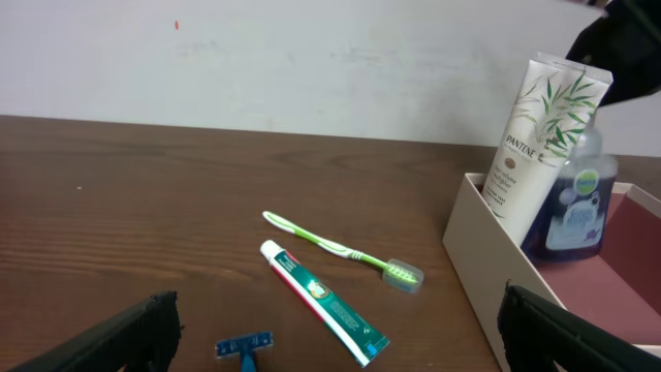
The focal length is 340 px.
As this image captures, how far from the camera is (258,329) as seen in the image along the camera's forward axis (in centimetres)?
27.4

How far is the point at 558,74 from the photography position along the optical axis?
0.246m

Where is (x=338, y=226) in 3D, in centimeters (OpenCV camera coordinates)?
(0.7, 4.8, 39.7)

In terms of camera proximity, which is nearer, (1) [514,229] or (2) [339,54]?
(1) [514,229]

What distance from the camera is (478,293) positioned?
0.979 ft

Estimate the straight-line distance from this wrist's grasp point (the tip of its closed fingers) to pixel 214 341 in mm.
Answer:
209

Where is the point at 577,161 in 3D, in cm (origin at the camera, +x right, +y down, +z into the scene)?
(22.0, -2.2, 29.7)

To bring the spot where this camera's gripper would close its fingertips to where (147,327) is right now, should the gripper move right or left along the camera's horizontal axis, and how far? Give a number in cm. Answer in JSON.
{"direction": "left", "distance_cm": 4.3}

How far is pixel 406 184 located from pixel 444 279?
0.183 meters

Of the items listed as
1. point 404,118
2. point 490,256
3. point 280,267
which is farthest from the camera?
point 404,118

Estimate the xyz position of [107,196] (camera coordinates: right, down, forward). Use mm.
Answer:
(-273, 13, 406)

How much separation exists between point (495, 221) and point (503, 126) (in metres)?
0.418

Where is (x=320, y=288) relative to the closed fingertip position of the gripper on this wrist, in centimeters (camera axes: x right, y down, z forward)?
(-0.9, 5.7, 20.2)

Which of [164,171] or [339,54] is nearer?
[164,171]

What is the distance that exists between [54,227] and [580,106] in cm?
49.5

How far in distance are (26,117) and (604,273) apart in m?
0.877

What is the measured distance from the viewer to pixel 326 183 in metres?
0.477

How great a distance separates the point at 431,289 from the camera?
32.7cm

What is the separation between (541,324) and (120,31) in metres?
0.633

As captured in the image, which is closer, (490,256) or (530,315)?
(530,315)

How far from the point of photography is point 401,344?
0.899 ft

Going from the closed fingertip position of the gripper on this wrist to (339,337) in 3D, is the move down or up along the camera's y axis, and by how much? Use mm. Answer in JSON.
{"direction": "down", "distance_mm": 86}

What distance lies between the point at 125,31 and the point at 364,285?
516mm

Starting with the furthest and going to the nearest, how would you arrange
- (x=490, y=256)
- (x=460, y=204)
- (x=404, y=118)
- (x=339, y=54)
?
(x=404, y=118) > (x=339, y=54) > (x=460, y=204) > (x=490, y=256)

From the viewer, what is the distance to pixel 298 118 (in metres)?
0.598

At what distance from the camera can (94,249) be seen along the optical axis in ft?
1.084

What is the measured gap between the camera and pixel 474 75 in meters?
0.570
